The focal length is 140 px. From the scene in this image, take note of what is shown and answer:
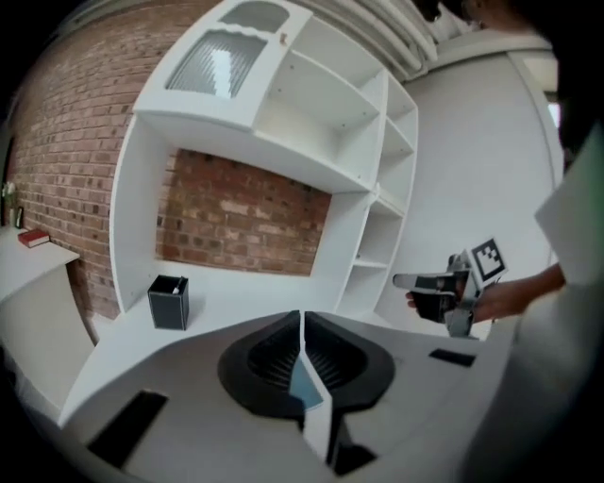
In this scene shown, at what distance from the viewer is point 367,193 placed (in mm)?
469

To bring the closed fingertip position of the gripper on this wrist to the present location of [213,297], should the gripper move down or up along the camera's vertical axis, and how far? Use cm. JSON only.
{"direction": "down", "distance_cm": 15.5}

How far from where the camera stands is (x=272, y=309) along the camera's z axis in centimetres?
50.7

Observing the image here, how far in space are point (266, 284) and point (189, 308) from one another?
32.9cm

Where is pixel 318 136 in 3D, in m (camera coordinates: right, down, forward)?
(0.079, -0.483, 0.565)

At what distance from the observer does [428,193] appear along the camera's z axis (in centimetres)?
73.6

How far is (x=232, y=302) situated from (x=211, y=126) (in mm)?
546

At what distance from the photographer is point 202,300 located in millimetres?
424

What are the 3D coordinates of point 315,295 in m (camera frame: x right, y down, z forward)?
(0.068, 0.255, 0.643)

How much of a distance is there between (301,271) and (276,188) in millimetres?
453

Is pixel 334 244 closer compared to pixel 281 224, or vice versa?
pixel 334 244

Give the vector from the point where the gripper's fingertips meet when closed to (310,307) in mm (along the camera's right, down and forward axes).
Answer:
(34, 234, 481)

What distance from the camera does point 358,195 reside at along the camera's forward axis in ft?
1.663

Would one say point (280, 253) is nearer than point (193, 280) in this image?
No

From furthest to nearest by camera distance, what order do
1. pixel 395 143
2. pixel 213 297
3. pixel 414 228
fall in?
1. pixel 414 228
2. pixel 395 143
3. pixel 213 297

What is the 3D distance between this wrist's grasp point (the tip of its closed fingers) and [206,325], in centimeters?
40.4

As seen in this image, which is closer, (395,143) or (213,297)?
(213,297)

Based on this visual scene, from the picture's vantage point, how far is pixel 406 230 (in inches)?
34.01

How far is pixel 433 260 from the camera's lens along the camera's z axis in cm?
68.2

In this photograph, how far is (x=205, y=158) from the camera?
467mm

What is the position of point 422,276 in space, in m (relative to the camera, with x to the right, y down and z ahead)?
(0.193, 0.057, 0.185)

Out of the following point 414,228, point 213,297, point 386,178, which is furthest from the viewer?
point 414,228

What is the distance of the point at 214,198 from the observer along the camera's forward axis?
0.526 metres

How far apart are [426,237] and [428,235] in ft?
0.072

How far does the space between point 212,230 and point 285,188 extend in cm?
37.5

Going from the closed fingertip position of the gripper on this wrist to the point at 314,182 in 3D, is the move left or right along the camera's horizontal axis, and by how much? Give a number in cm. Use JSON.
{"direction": "right", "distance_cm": 4.6}

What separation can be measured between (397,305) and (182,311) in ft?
3.735
